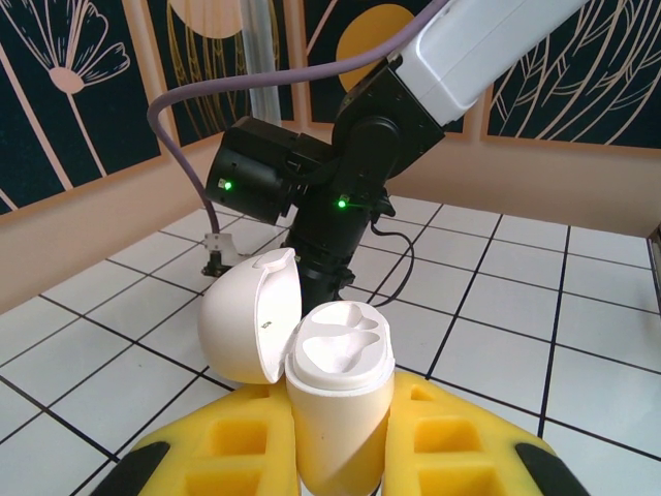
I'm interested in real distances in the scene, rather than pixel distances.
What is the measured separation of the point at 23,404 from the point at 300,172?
348mm

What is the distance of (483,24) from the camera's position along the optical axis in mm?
234

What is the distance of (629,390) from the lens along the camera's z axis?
36.3cm

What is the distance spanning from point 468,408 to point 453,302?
427mm

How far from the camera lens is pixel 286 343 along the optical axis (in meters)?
0.09

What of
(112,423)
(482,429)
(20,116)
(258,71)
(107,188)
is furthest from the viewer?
(258,71)

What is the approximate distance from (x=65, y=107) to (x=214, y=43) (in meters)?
0.30

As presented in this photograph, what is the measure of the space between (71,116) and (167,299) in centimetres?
28.2

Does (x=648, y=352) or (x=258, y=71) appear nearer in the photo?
(x=648, y=352)

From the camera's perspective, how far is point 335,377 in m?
0.07

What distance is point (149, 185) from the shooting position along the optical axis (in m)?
0.67

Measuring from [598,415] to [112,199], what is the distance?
0.66 metres

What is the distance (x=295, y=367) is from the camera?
7.7 centimetres

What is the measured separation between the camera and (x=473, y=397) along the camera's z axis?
0.36 metres

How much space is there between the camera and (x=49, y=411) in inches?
14.75

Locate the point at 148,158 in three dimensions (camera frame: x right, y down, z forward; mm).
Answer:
(-293, -149, 662)

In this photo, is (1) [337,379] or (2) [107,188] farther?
(2) [107,188]

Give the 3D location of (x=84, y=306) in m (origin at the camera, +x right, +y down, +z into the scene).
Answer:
(-0.308, 0.071, 0.511)

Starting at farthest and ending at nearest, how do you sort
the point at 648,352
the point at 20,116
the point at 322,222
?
the point at 20,116 > the point at 648,352 > the point at 322,222

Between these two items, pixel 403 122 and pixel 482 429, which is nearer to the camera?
pixel 482 429

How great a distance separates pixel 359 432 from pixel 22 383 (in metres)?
0.47

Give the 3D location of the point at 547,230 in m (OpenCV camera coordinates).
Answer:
(0.336, -0.030, 0.621)

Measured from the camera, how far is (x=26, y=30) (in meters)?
0.48
